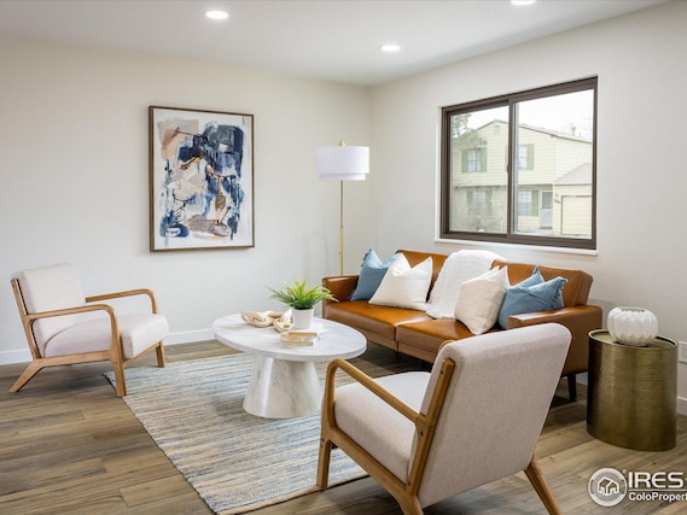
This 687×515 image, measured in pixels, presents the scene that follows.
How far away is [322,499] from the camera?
8.15 ft

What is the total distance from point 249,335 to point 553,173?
8.43 ft

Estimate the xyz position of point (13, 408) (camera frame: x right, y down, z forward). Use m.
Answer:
(-1.99, 0.91, 3.59)

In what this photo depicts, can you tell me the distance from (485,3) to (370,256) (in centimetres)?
225

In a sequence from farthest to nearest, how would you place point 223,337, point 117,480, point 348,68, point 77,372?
point 348,68 → point 77,372 → point 223,337 → point 117,480

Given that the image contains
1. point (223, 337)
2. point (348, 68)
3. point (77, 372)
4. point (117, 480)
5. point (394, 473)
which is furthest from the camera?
point (348, 68)

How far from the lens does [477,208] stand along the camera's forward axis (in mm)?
5108

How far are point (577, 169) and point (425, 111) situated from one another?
5.44ft

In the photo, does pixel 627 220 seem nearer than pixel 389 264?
Yes

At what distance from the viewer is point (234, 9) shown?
12.1 ft

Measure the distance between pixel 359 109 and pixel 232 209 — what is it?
1.76 m

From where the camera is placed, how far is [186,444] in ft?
10.0

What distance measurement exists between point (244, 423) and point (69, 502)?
1.04 m

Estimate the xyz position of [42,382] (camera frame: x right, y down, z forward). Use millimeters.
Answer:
(-2082, 870, 4110)

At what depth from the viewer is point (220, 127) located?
527cm

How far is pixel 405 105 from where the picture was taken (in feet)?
18.5

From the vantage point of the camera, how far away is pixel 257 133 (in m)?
5.52

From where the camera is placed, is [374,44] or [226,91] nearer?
[374,44]

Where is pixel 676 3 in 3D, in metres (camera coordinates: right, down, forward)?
(1.95, -1.49, 3.43)

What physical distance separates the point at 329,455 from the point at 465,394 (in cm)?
88

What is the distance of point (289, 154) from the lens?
18.7ft

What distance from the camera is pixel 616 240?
382 cm

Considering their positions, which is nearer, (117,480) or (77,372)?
(117,480)
